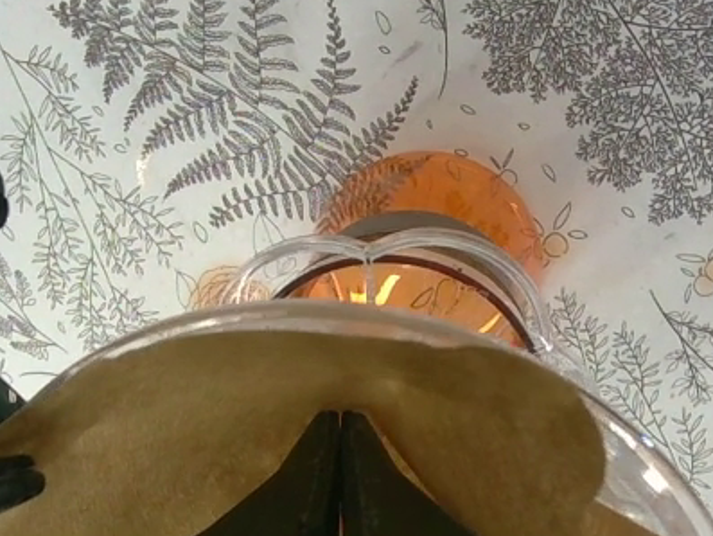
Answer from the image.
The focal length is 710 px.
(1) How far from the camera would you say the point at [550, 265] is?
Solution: I'd say 276 mm.
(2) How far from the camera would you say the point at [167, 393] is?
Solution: I'd say 110 mm.
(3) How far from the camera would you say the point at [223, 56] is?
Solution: I'd say 276 mm.
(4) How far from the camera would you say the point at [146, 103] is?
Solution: I'd say 285 mm.
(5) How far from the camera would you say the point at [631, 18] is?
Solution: I'd say 251 mm.
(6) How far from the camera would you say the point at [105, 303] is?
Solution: I'd say 311 mm.
